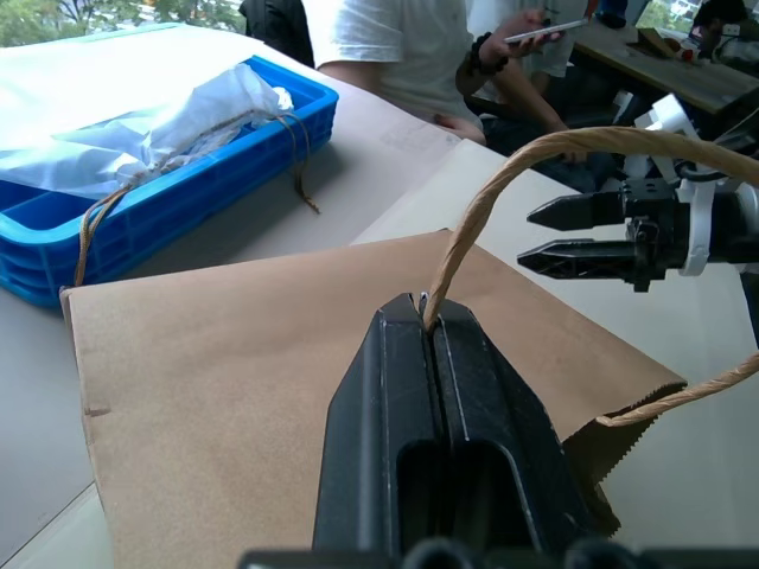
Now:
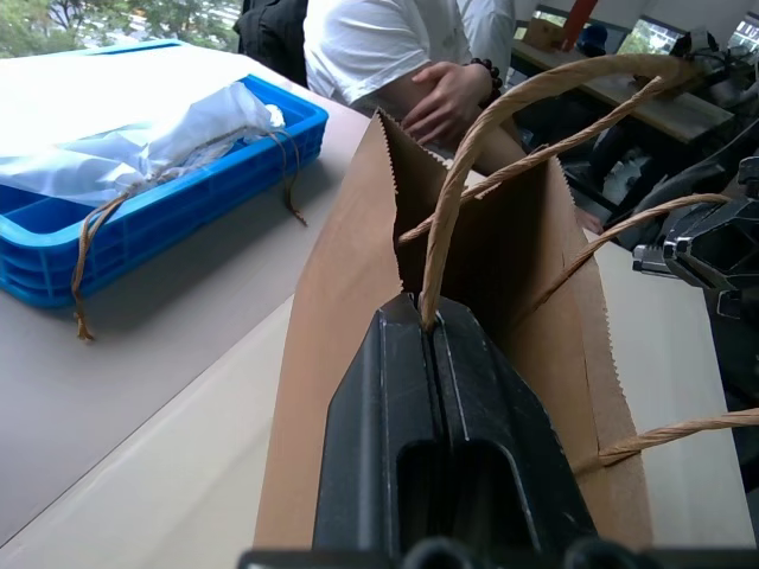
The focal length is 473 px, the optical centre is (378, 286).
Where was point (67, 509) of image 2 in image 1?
[75, 518]
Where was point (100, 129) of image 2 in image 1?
[100, 118]
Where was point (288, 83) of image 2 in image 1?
[296, 64]
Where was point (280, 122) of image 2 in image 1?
[288, 105]
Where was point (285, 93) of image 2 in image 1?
[292, 74]
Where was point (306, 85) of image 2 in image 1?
[313, 66]
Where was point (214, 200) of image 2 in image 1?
[221, 189]
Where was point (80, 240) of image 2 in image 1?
[80, 235]
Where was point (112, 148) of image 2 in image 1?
[112, 138]
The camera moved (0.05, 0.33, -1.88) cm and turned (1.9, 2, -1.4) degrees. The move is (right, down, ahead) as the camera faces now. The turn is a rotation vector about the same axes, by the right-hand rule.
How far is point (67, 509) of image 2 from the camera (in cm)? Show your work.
In image 1: (75, 518)
Lens distortion: small
With the camera's turn undone = (75, 518) rotated by (-1.9, -2, 1.4) degrees = (40, 536)
Shift in x = 40 - 67 = -27 px
Pixels from centre = 40 - 378 = -338 px
Depth = (focal length * move right - pixels from centre * move ahead) / shift = (473 * 0.05 - (-338) * (-1.88)) / (-27) = (23.65 - 635.44) / (-27) = -611.79 / (-27) = 22.7 cm
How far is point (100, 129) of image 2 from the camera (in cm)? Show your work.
In image 1: (100, 118)
Lens distortion: small
With the camera's turn undone = (100, 118) rotated by (-1.9, -2, 1.4) degrees = (85, 125)
Shift in x = 85 - 100 = -15 px
Pixels from centre = 85 - 378 = -293 px
Depth = (focal length * move right - pixels from centre * move ahead) / shift = (473 * 0.05 - (-293) * (-1.88)) / (-15) = (23.65 - 550.84) / (-15) = -527.19 / (-15) = 35.1 cm
